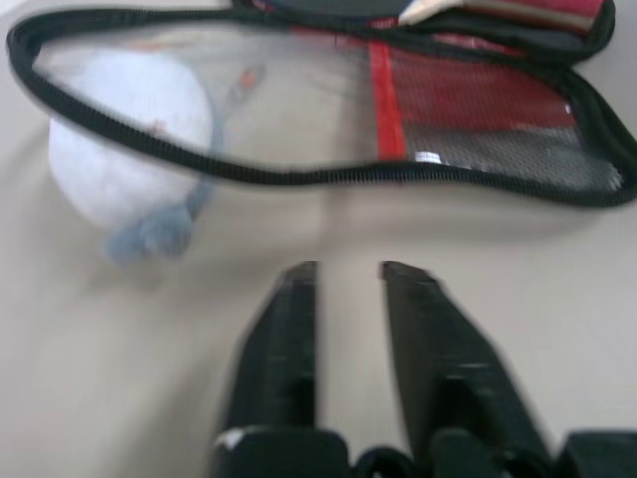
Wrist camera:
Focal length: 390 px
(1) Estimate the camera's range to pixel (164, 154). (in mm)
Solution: 126mm or so.
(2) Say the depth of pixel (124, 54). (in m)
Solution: 0.16m or so.
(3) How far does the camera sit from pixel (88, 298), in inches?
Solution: 6in.
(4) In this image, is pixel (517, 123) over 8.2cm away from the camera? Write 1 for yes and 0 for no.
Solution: 1
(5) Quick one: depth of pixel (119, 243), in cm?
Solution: The camera is 16cm from pixel (119, 243).
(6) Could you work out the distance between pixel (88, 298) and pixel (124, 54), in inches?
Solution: They're about 4in apart.
